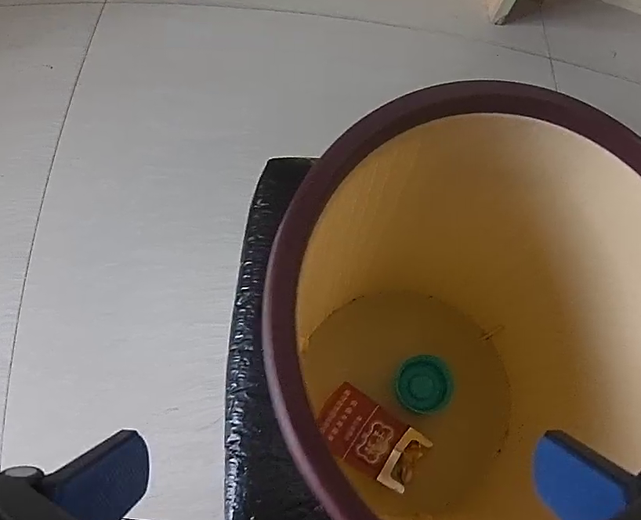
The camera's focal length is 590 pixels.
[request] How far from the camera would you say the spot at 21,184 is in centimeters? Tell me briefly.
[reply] Roughly 75.8 centimeters.
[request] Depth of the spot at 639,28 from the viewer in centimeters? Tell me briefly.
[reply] Maybe 104.1 centimeters.
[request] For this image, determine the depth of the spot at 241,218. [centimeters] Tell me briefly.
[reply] About 77.9 centimeters.
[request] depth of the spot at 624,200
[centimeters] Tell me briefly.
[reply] The spot at 624,200 sits about 30.0 centimeters away.
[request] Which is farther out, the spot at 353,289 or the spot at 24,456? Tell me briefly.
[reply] The spot at 24,456 lies farther out.
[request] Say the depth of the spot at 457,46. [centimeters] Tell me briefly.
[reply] Maybe 93.7 centimeters.
